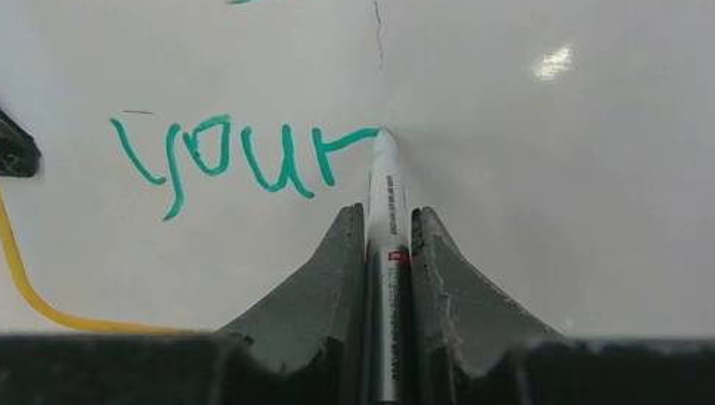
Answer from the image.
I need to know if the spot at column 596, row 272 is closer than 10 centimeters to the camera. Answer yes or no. No
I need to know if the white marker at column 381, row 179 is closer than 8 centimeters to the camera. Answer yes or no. No
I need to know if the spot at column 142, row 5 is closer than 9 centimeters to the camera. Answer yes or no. No
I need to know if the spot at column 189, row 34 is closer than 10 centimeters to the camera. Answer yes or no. No
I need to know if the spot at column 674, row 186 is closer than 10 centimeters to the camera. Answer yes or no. No
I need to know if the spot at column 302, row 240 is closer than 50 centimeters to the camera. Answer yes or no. Yes
